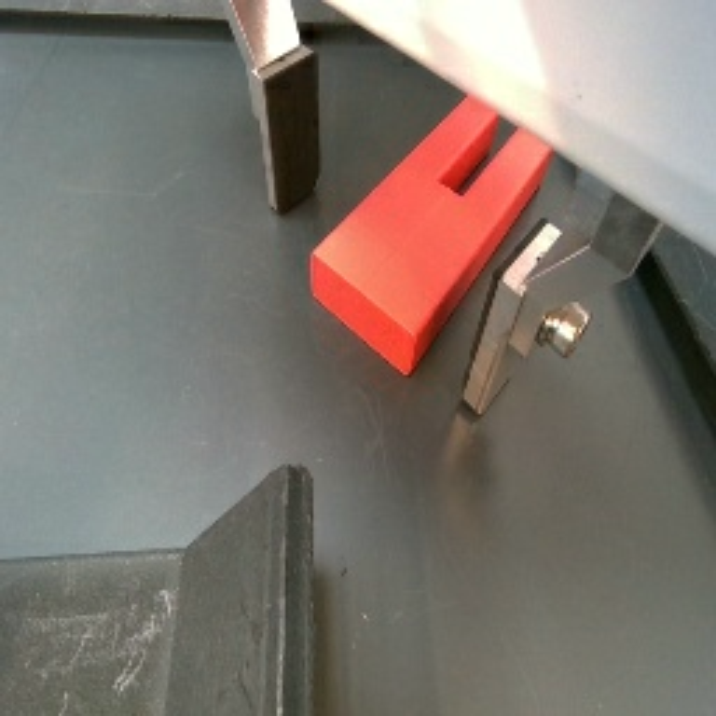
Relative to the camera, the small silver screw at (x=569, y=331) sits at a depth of 10.0 centimetres.
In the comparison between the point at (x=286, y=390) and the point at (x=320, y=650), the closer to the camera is the point at (x=320, y=650).
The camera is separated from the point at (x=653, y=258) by 15.2 centimetres.
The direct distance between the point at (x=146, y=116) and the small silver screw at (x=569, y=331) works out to 18.6 centimetres.
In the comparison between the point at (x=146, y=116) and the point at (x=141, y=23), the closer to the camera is the point at (x=146, y=116).
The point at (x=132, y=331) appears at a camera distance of 13.8 centimetres.
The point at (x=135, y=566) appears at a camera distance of 9.9 centimetres.
